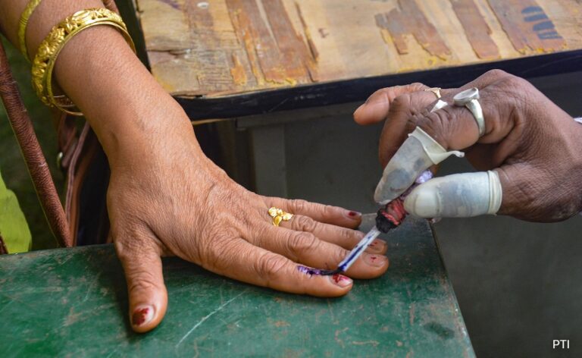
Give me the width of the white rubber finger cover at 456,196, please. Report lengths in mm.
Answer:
Just about 22 mm.
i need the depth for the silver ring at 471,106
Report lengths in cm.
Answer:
48.3 cm or so.
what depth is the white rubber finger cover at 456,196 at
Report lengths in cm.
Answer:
Roughly 47.8 cm from the viewpoint.
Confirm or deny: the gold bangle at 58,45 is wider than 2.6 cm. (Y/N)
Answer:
Y
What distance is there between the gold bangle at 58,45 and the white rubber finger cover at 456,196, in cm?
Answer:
Around 24.0 cm.
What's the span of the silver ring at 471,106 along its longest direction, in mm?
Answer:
That's around 24 mm.
